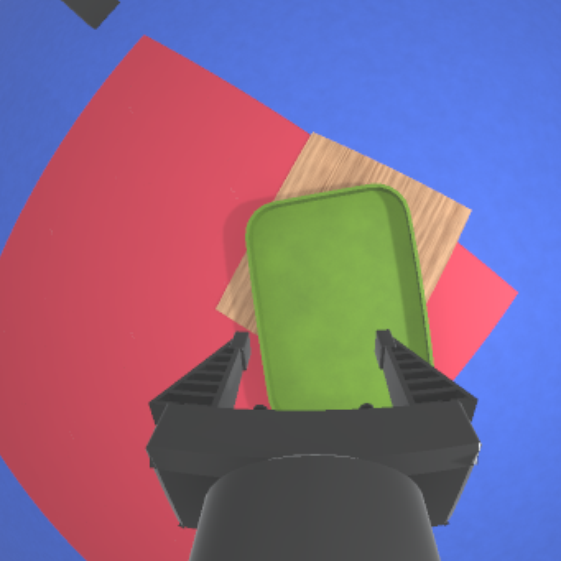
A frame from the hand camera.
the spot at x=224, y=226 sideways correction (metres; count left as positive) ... 0.113
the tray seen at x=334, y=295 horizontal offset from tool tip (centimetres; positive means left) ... -2.8
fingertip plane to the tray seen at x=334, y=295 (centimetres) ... 23.4
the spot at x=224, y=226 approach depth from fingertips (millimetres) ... 293
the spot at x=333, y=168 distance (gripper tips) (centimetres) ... 30.6
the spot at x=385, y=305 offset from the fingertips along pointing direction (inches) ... 8.7
